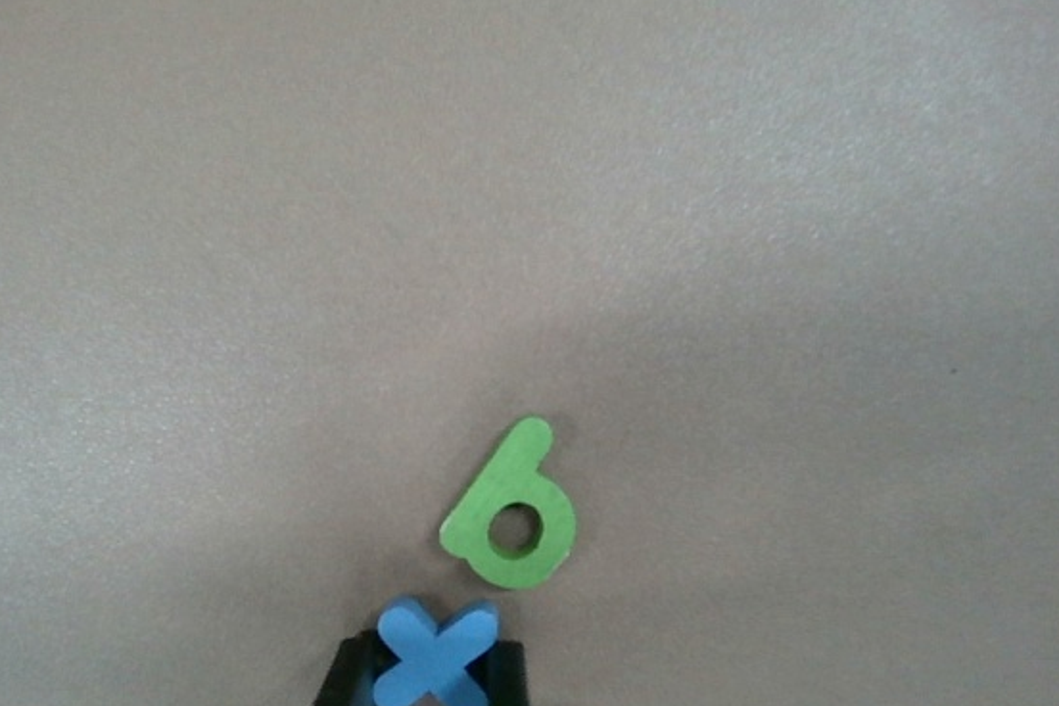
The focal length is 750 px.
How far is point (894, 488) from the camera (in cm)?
15.2
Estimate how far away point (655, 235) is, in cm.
15.1
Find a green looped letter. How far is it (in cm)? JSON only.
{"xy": [511, 480], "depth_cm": 14.6}
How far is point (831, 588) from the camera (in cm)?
15.4
